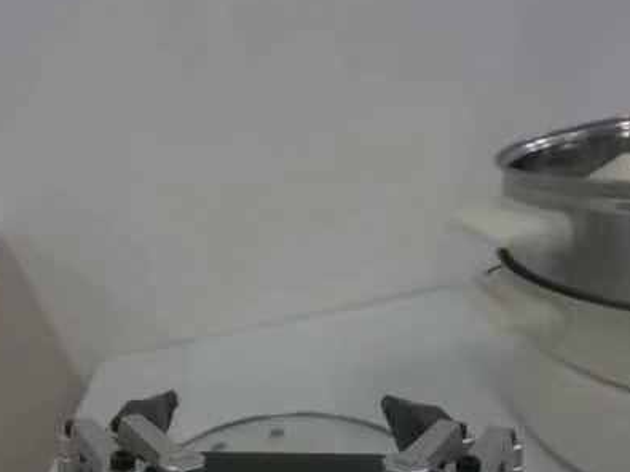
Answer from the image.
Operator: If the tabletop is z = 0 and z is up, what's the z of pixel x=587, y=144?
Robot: 8.1 inches
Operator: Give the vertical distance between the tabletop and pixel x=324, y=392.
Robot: 0.0 inches
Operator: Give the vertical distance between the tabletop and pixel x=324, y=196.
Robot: 6.1 inches
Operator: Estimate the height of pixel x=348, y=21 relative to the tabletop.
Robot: 13.7 inches
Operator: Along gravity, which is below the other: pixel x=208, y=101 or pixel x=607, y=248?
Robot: Pixel x=607, y=248
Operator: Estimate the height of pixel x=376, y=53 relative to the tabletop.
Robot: 12.2 inches
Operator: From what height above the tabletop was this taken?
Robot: 12.6 inches
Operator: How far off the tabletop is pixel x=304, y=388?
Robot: 0.0 inches
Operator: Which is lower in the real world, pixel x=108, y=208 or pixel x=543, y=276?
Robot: Pixel x=543, y=276
